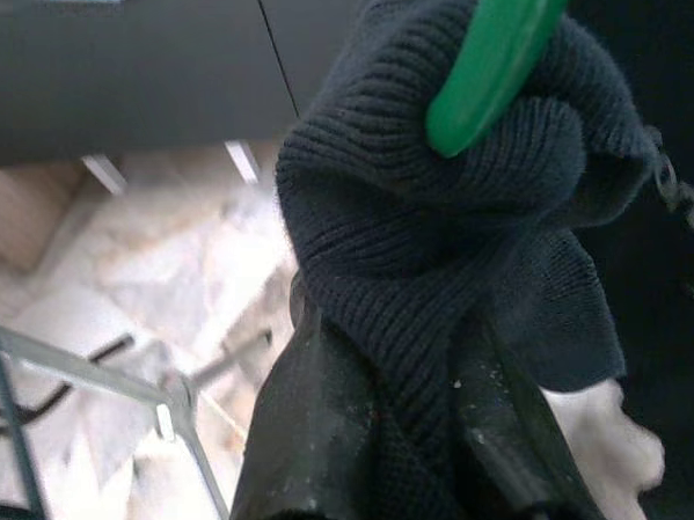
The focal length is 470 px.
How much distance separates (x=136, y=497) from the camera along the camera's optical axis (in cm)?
81.1

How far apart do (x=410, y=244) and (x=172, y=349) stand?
98.4 cm

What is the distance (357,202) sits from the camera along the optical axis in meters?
0.07

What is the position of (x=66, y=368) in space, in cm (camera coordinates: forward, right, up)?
(42.8, -26.4, -10.2)

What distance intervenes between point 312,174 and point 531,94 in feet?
0.10

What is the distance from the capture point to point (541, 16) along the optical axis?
6.2 centimetres

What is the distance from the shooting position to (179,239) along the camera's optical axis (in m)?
1.12

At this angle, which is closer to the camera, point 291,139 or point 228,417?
point 291,139

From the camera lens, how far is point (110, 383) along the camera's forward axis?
1.552 ft

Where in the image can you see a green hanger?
(497, 56)

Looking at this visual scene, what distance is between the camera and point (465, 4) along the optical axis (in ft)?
0.21

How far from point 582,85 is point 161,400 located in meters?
0.56

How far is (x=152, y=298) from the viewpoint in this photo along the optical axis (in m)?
1.04

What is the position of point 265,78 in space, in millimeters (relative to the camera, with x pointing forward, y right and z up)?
(827, -147, 327)

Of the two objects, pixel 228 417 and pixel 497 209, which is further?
pixel 228 417

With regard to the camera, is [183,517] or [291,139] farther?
[183,517]

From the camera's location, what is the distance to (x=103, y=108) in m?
0.90
